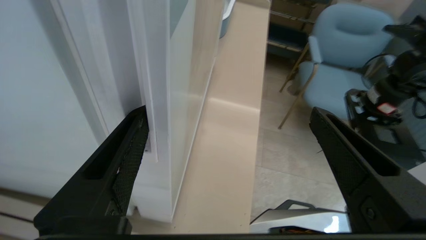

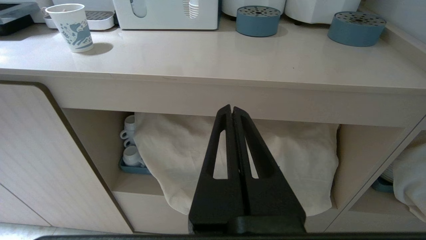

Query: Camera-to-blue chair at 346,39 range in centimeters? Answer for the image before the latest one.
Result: I'd say 147.6 cm.
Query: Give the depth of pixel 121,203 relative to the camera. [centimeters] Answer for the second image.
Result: Approximately 83.0 cm.
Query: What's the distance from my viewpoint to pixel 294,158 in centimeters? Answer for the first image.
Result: Somewhere near 165.5 cm.
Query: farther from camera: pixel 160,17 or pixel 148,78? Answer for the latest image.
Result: Pixel 160,17, it's more distant.
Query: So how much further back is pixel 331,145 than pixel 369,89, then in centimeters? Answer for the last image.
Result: 30.5 cm more distance.
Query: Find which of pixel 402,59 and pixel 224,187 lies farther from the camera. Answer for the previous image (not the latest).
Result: Pixel 402,59 is further.
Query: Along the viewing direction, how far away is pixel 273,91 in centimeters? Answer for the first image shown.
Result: 207.6 cm, roughly.
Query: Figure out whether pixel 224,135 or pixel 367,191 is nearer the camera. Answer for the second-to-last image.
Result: Pixel 367,191.
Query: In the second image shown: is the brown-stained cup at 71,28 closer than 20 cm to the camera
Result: No.
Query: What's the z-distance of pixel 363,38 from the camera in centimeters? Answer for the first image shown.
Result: It's roughly 145.0 cm from the lens.
